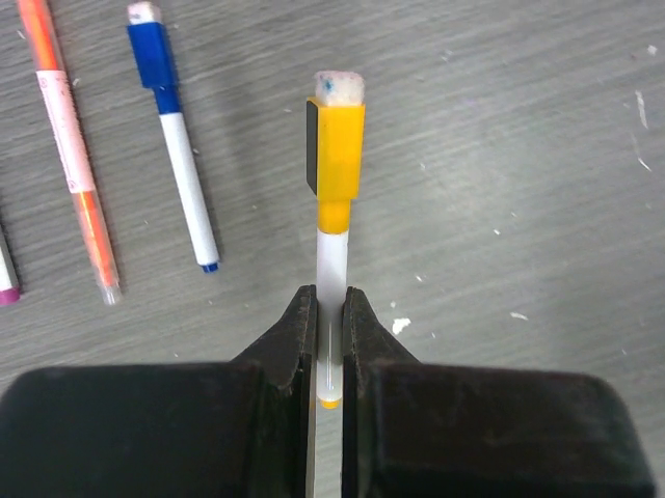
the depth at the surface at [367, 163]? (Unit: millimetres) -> ~186 millimetres
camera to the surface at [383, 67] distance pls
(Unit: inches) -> ~6.8 inches
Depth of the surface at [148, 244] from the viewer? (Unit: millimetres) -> ~190 millimetres
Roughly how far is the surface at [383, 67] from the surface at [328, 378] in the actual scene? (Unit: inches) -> ~5.1 inches
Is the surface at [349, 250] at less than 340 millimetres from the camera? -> Yes
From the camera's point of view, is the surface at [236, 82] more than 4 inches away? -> Yes
